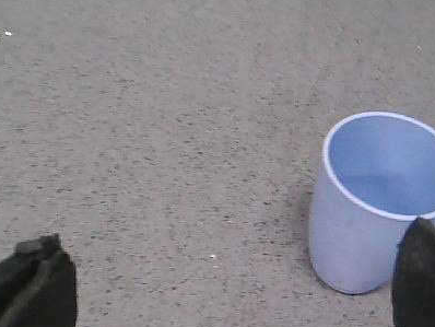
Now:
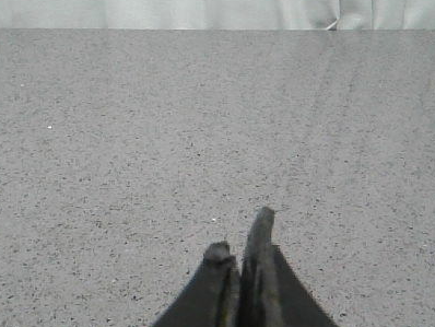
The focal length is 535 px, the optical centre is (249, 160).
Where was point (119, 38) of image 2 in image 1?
out of view
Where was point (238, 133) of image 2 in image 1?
[251, 121]
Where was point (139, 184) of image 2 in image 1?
[134, 198]
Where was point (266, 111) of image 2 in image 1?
[284, 85]
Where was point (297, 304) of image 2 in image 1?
on the gripper
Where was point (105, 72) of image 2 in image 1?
[97, 19]
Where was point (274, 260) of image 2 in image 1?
on the gripper
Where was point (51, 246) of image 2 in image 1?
hidden
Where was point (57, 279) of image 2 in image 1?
out of view
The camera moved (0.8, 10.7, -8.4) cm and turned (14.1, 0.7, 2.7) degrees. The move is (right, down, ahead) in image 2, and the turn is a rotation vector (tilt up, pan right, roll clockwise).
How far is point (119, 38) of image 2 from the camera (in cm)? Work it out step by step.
In image 1: out of view, so can't triangulate
Estimated depth ≈ 74.4 cm
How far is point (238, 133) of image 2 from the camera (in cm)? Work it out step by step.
In image 1: (251, 121)
Lens distortion: small
Corrected for the turn = (251, 121) rotated by (-14.1, -0.7, -2.7) degrees = (246, 254)
Disparity in y = 254 − 133 = 121 px
Pixels from centre = 254 − 160 = 94 px
Depth = (focal length × move down − pixels from centre × move ahead) ÷ disparity = (535 × 10.7 − 94 × (-8.4)) ÷ 121 = (5724.5 − (-789.6)) ÷ 121 = 6514.1 ÷ 121 = 53.8 cm
